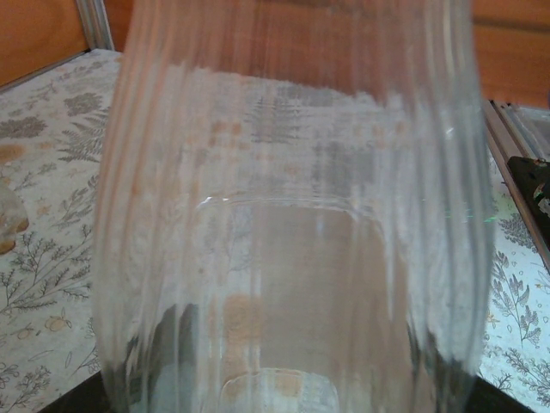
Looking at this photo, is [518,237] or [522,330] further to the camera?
[518,237]

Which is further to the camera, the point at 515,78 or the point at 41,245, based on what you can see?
the point at 515,78

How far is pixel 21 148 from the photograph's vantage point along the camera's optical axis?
0.387m

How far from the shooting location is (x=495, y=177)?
421 mm

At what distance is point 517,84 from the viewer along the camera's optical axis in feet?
1.903

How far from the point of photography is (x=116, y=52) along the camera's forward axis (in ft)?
2.101

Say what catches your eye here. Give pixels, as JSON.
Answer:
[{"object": "clear ribbed bottle", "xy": [292, 214]}]

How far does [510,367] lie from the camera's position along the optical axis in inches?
9.38

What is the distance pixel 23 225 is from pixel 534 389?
426mm

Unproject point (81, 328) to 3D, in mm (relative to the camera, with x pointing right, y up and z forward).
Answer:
(-137, -86, 235)

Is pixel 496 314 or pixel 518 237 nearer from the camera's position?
pixel 496 314

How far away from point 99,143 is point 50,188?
9.1 cm

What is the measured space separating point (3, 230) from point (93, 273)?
0.103 metres

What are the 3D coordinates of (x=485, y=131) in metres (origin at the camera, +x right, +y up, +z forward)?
(0.320, 0.113, 0.505)

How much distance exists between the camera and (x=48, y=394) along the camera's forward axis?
20.3cm

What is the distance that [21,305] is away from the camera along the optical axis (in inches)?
9.62

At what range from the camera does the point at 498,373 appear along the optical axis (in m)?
0.234

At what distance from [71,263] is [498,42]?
26.78 inches
